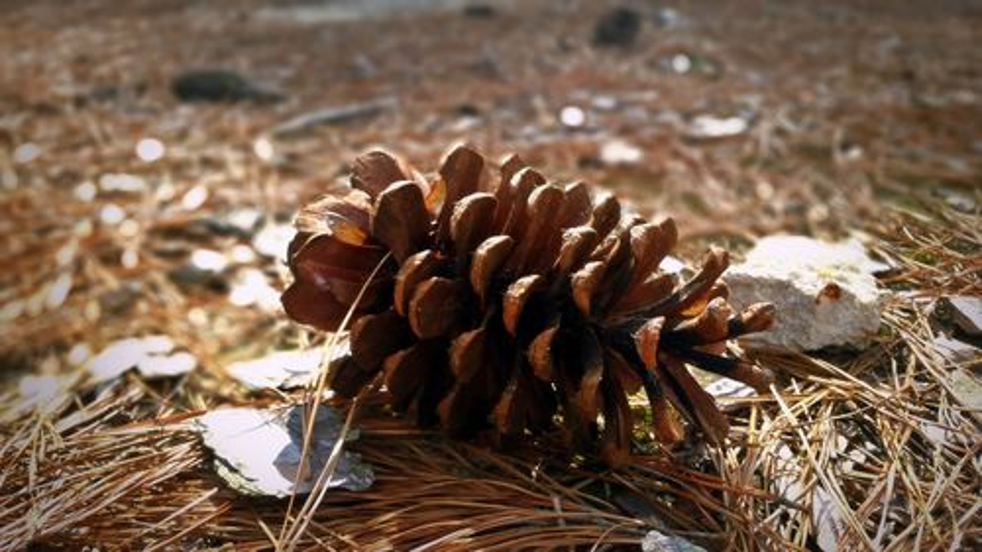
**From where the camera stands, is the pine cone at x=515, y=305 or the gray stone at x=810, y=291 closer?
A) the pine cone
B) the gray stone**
A

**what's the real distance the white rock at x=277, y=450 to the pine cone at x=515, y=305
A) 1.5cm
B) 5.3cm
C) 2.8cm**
B

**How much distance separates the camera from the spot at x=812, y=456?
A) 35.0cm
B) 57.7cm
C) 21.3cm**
C

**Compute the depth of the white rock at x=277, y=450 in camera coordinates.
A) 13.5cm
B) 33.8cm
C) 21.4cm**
C

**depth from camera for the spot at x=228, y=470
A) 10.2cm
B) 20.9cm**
B

